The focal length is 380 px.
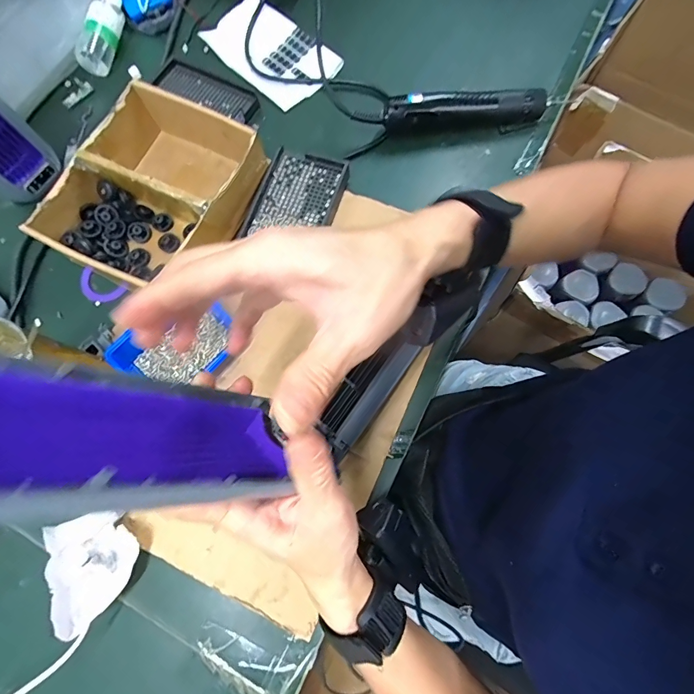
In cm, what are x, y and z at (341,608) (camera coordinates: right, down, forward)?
(-0.3, 15.6, 22.7)

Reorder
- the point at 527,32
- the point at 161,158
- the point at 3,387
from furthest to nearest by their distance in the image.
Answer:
the point at 527,32
the point at 161,158
the point at 3,387

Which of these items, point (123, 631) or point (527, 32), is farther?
point (527, 32)

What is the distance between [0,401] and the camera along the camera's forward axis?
5.68 inches

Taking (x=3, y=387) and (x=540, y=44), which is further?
(x=540, y=44)

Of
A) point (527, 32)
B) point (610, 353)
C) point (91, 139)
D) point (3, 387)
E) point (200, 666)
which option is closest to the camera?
point (3, 387)

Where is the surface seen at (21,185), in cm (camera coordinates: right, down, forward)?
(-38.4, -19.1, 44.8)

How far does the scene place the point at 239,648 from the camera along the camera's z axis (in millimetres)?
335

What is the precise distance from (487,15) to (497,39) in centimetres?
5.5

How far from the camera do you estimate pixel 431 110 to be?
1.480 feet

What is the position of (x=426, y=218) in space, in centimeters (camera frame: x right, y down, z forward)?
(4.2, -6.7, 19.9)

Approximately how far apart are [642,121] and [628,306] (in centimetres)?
37.8

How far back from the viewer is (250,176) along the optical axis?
0.416 metres

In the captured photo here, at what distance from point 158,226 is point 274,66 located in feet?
0.932

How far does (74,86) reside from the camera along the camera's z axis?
51.4cm

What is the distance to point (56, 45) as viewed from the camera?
50.5cm

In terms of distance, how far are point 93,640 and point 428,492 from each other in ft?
1.113

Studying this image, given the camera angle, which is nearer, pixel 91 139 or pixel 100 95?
pixel 91 139

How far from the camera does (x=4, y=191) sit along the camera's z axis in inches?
17.71

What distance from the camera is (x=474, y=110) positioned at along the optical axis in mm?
453

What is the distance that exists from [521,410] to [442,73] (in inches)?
33.35

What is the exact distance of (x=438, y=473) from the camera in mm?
415

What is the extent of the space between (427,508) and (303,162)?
421mm
